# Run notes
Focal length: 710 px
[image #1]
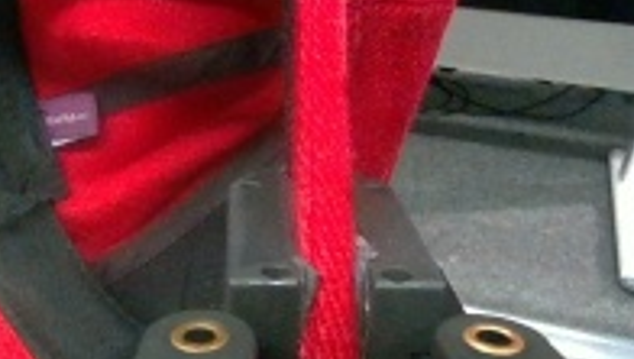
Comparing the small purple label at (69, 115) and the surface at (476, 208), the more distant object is the surface at (476, 208).
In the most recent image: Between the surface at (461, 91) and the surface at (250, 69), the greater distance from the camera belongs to the surface at (461, 91).
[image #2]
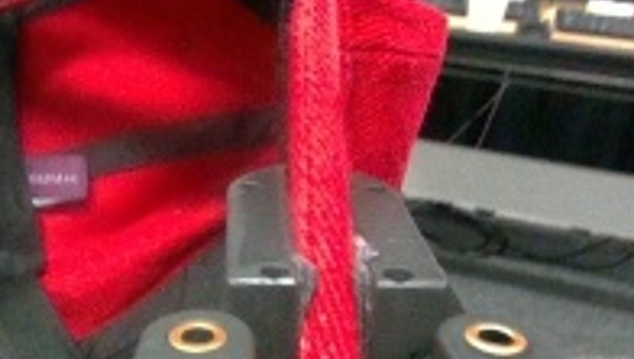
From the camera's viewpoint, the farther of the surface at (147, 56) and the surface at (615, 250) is the surface at (615, 250).
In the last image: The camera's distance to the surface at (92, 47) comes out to 19 centimeters.
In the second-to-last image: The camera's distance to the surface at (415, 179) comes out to 177 centimeters.
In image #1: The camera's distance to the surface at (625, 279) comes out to 146 centimeters.
